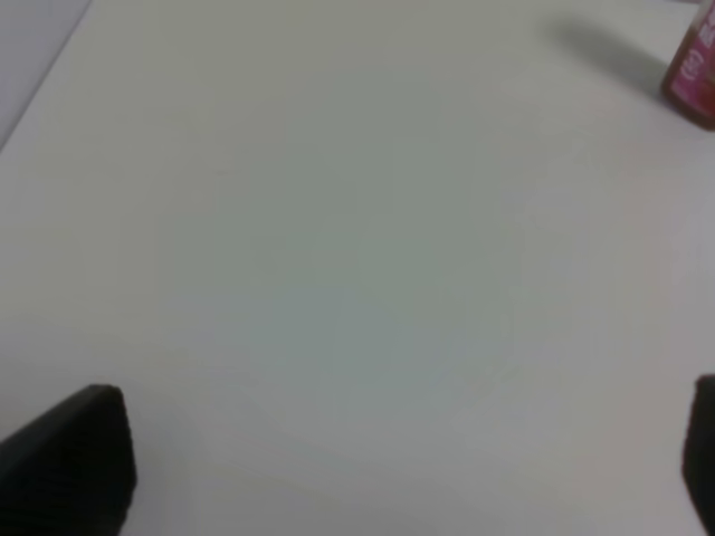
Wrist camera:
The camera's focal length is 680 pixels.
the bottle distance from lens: 459 millimetres
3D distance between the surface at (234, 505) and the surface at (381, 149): 246 millimetres
